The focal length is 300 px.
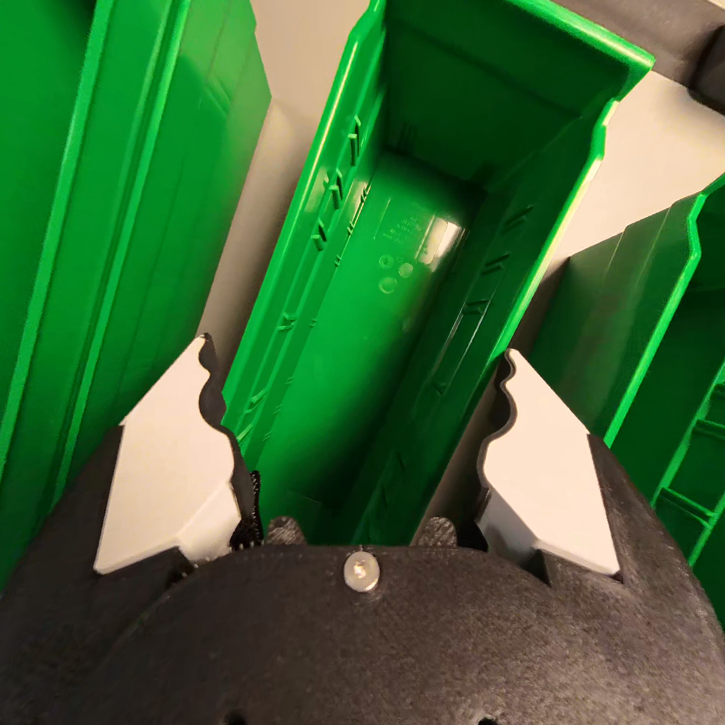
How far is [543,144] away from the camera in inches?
6.02

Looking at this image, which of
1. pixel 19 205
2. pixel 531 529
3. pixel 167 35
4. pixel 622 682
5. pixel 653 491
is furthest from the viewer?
pixel 653 491

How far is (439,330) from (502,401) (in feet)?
0.327

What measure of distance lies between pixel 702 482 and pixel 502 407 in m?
0.173

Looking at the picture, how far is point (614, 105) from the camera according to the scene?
0.385 ft

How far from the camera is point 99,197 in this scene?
0.103 m

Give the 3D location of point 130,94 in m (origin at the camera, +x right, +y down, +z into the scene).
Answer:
(-0.076, -0.088, 0.100)

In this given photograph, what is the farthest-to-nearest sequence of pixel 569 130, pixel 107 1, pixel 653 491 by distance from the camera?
pixel 653 491, pixel 569 130, pixel 107 1

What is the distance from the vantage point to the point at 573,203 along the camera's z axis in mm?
116

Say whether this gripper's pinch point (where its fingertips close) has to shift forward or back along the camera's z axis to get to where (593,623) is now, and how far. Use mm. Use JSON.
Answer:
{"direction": "back", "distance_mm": 104}

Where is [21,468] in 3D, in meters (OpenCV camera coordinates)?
(-0.127, 0.039, 0.113)

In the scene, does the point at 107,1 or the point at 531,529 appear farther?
the point at 107,1

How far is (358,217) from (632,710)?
0.750ft

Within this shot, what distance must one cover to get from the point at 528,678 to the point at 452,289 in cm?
18.7

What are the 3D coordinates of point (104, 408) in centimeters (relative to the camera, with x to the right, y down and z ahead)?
(-12.2, 2.1, 14.3)

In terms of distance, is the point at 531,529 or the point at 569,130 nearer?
the point at 531,529

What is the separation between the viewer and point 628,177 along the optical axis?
21.0cm

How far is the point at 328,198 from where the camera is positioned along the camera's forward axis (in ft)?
0.466

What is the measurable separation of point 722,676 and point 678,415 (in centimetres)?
20.8

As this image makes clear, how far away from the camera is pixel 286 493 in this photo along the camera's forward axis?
0.243 m

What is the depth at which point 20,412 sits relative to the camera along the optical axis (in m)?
0.105

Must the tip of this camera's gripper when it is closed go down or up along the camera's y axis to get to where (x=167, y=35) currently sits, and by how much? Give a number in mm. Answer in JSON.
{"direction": "up", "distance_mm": 97}

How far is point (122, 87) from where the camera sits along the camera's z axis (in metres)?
0.096

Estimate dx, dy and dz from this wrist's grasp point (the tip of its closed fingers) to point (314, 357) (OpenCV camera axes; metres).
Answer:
(-0.034, 0.011, 0.075)

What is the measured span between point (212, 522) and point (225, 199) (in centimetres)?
18.5

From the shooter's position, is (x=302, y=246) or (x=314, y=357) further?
(x=314, y=357)

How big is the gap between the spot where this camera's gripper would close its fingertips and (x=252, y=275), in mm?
114
